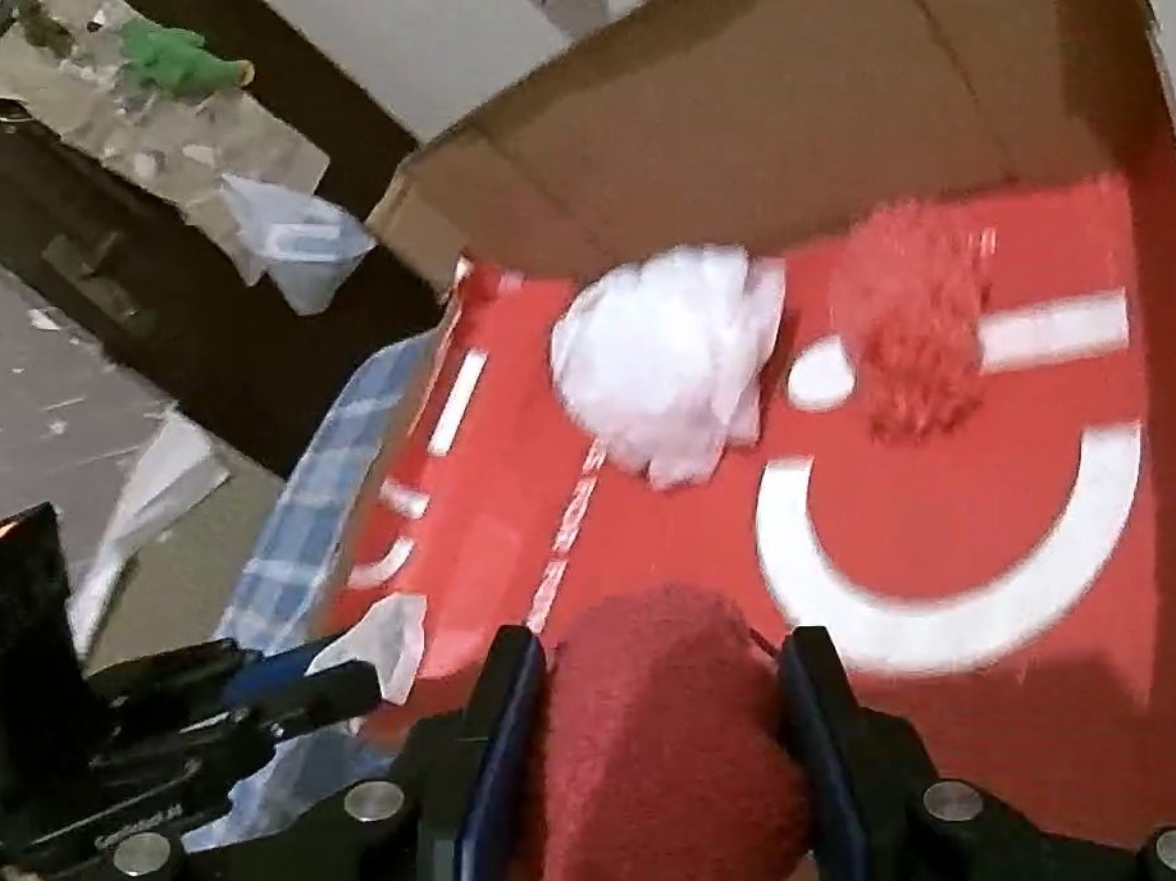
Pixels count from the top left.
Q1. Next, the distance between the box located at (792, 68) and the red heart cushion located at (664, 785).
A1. Approximately 26.7 cm.

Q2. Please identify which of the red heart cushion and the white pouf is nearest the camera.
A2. The red heart cushion.

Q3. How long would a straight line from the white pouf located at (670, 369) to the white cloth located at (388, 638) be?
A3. Approximately 13.7 cm.

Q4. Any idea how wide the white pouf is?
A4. Approximately 8.3 cm.

